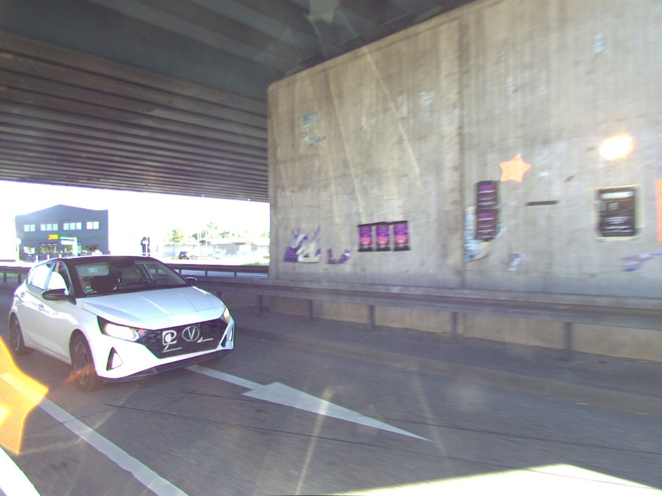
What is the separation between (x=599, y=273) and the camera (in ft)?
16.4

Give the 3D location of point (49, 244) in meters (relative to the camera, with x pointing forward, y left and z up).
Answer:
(61.52, 42.91, 0.59)

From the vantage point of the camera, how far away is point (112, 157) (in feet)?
51.7

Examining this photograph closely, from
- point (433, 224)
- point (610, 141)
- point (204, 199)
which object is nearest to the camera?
point (610, 141)

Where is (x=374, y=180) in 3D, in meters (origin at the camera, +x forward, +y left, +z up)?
(6.97, -0.74, 1.11)

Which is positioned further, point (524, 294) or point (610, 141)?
point (610, 141)

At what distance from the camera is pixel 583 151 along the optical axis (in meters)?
5.10

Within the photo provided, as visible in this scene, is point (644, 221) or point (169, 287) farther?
point (169, 287)

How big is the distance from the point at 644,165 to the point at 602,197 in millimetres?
510

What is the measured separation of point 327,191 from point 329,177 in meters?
0.26

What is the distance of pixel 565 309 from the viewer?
14.4 feet

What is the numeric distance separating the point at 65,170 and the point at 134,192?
21.4 ft

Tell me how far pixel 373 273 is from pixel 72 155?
13.7 meters

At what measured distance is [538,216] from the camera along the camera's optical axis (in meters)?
5.40

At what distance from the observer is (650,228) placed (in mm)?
4754

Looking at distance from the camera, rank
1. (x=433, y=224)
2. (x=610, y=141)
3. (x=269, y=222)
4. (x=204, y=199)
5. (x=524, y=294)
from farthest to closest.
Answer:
(x=204, y=199) → (x=269, y=222) → (x=433, y=224) → (x=610, y=141) → (x=524, y=294)

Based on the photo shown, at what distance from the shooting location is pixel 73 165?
16632 mm

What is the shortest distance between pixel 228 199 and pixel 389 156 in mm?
22920

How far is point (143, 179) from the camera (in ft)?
66.1

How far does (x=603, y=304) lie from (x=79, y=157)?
16966 millimetres

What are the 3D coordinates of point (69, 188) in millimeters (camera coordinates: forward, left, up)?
(21903, 14152, 3144)

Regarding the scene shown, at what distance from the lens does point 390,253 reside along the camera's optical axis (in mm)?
6747

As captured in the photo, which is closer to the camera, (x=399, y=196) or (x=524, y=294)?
(x=524, y=294)
